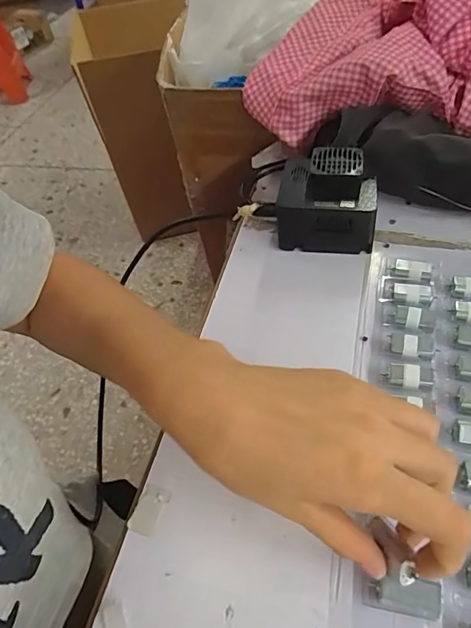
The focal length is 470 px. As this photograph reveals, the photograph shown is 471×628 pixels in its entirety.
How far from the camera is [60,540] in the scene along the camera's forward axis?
241 mm

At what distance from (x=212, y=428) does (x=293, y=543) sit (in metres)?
0.10

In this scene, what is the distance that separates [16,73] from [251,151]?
2.33 meters

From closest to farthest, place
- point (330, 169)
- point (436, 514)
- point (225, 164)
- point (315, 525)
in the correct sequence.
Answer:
1. point (436, 514)
2. point (315, 525)
3. point (330, 169)
4. point (225, 164)

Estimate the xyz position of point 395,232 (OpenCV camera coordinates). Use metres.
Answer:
(0.137, -0.070, 0.385)

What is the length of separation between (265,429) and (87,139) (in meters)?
2.12

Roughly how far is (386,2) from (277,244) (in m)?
0.28

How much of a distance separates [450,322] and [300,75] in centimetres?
26.9

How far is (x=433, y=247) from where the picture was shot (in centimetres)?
36.6

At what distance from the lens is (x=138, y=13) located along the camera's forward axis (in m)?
1.48

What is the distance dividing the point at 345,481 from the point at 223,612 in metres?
0.10

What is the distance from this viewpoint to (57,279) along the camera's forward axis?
12.35 inches

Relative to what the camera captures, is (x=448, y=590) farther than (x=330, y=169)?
No

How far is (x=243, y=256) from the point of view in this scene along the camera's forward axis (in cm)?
39.1

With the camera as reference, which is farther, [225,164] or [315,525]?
[225,164]

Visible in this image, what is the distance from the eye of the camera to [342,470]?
18.0 centimetres

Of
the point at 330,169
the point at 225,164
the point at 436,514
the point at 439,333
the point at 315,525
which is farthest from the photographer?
the point at 225,164

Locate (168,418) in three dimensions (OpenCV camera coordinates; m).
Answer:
(-0.027, 0.043, 0.201)

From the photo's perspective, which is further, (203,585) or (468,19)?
(468,19)

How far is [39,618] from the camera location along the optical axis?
233 mm

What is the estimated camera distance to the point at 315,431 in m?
0.18

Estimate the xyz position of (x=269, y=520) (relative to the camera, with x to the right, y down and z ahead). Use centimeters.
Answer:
(1.9, 10.9, 25.1)

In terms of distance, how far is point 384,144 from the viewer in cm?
37.2
